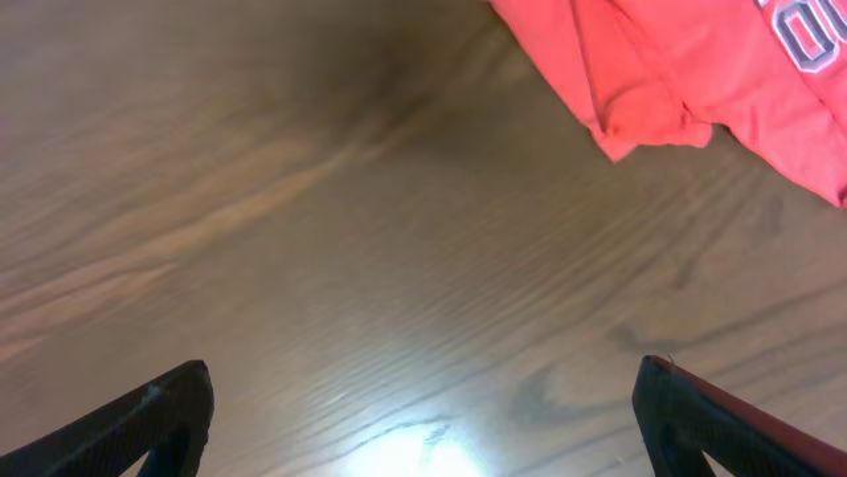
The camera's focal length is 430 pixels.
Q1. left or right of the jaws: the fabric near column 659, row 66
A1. right

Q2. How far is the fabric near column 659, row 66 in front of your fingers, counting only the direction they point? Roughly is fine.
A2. about 24 cm

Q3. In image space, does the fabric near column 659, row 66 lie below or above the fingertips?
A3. above

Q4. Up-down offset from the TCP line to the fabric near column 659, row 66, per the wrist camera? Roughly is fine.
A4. up 6 cm

